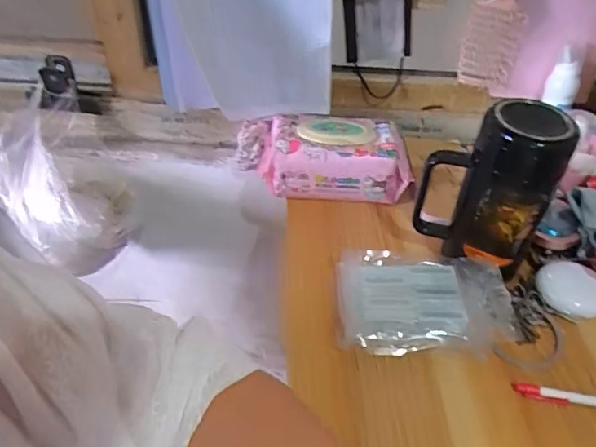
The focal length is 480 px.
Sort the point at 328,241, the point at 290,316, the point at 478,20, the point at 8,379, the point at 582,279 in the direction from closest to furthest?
the point at 8,379, the point at 582,279, the point at 478,20, the point at 328,241, the point at 290,316

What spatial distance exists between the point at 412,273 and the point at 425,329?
0.063 metres

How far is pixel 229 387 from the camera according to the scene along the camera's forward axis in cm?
30.8

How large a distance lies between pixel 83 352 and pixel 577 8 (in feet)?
2.423

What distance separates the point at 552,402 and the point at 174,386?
13.77 inches

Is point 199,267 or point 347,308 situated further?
point 199,267

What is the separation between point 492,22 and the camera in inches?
25.46

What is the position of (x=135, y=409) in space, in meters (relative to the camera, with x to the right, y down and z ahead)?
(-0.089, 0.103, 0.274)

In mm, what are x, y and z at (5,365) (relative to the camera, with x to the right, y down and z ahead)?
(-132, 64, 228)

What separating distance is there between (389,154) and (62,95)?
445mm

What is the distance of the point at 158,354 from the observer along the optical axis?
1.035 feet

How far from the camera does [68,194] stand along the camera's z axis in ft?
2.130

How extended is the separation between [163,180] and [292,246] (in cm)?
24.4

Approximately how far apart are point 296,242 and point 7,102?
477 millimetres

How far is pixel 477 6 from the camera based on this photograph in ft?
2.094

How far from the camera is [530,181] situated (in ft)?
1.495

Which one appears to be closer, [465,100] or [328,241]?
[465,100]

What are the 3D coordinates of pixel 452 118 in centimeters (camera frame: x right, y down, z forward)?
(24.1, -16.3, 73.5)

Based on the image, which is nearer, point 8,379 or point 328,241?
point 8,379

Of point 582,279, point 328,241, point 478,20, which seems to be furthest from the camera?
point 328,241

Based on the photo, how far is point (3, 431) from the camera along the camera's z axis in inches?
8.71

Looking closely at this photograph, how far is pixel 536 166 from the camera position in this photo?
443mm

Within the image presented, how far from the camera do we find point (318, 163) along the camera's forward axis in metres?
0.601
